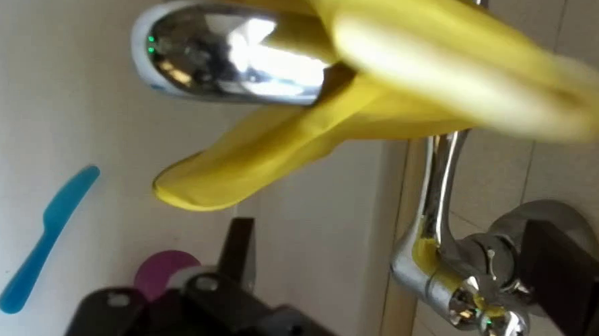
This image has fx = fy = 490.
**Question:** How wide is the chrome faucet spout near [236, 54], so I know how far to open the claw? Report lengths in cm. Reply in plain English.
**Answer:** Roughly 2.7 cm.

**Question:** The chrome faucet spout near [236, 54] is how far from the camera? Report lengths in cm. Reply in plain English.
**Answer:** 13.6 cm.

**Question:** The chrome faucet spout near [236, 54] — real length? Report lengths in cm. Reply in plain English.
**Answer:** Around 5.6 cm, longest side.

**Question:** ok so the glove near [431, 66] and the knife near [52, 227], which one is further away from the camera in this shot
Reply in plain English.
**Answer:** The knife, I'd say.

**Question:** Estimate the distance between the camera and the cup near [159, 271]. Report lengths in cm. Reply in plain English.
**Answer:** Close to 51.1 cm.

